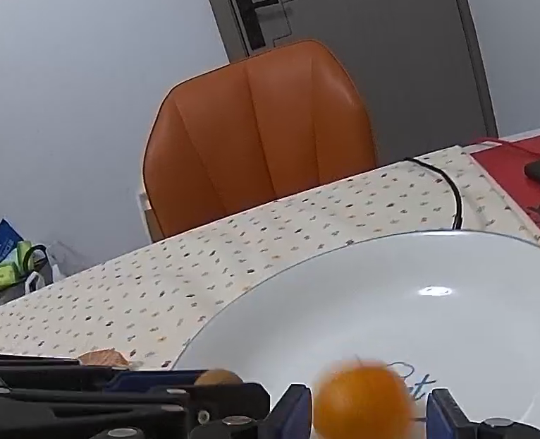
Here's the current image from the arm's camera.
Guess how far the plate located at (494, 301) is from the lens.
0.25 m.

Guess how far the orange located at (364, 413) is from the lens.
0.16 m.

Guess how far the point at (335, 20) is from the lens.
1.77 m.

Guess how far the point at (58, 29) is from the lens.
1.82 m.

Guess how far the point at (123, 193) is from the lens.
2.03 m.

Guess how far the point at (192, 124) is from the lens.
1.07 m.

